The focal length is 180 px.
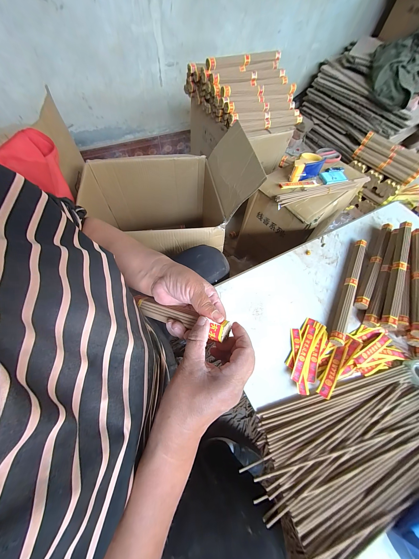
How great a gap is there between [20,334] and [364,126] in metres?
1.93

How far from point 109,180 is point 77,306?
2.291 ft

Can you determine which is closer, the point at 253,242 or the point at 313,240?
the point at 313,240

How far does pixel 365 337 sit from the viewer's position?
1.314ft

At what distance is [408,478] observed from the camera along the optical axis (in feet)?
0.94

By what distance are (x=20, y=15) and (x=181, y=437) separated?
1.39 m

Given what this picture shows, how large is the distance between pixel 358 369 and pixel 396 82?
166.7cm

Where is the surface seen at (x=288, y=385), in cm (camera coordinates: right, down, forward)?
(15.1, 20.2, 35.1)

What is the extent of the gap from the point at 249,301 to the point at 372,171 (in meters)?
1.15

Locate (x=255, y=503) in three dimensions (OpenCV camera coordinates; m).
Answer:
(0.067, 0.323, 0.265)

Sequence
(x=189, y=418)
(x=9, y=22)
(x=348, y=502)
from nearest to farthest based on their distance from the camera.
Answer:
1. (x=189, y=418)
2. (x=348, y=502)
3. (x=9, y=22)

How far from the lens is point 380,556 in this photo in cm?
26.4

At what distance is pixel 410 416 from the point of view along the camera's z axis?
333mm

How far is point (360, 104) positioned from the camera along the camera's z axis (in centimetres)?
117.7

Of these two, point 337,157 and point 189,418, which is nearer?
point 189,418

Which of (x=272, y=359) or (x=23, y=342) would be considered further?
(x=272, y=359)

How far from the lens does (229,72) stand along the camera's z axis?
0.69m

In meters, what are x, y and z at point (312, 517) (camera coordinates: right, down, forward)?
(0.148, 0.341, 0.262)

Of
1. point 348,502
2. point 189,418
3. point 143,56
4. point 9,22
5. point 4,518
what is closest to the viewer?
point 4,518

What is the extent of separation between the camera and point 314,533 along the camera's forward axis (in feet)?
0.83

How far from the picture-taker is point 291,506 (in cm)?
26.4

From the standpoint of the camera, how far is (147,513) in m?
0.15

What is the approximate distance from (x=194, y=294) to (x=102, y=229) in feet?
0.62
